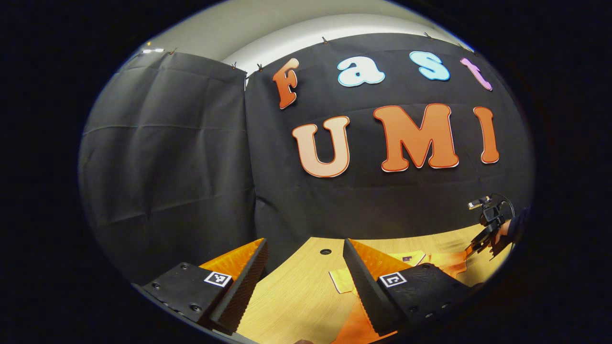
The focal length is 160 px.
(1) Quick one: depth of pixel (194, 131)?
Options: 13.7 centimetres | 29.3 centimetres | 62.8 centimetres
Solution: 62.8 centimetres
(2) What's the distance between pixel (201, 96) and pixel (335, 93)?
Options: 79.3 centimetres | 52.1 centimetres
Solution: 79.3 centimetres
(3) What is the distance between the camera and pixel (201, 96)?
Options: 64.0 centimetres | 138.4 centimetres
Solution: 64.0 centimetres
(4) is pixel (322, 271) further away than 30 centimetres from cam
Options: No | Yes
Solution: Yes
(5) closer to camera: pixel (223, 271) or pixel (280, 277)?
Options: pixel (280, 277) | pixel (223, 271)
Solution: pixel (223, 271)
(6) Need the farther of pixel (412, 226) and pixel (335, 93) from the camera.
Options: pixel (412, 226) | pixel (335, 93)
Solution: pixel (335, 93)
